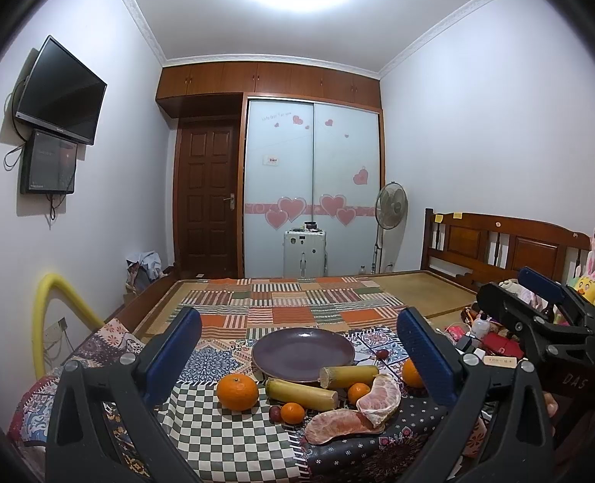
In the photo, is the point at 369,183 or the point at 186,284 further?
the point at 369,183

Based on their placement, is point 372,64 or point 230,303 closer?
point 230,303

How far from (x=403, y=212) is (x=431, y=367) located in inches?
84.41

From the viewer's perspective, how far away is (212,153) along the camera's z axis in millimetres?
2658

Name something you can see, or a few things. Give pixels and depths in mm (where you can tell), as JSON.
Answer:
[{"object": "cloth-covered table", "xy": [223, 434], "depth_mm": 220}, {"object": "yellow tube", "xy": [39, 312]}, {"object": "purple plate", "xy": [303, 352], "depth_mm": 432}, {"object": "patchwork-quilted bed", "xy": [292, 301], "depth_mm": 1176}]

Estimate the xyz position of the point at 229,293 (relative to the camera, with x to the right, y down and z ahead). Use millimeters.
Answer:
(-376, 287, 1252)

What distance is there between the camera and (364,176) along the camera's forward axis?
239.6 centimetres

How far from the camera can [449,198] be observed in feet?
4.879

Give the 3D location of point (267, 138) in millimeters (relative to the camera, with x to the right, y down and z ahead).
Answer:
(-300, -1036, 2201)

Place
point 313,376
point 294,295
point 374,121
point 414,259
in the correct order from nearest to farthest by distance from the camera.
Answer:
point 313,376 → point 294,295 → point 414,259 → point 374,121

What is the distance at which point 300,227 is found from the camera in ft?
7.775

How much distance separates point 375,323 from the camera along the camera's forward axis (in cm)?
92.7

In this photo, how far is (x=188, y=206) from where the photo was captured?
269.6 centimetres

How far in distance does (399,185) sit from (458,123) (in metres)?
0.806

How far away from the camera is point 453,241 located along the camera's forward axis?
4.666ft

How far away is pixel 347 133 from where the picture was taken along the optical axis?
2307 mm

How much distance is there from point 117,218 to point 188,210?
123.6cm

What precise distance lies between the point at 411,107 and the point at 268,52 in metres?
1.596
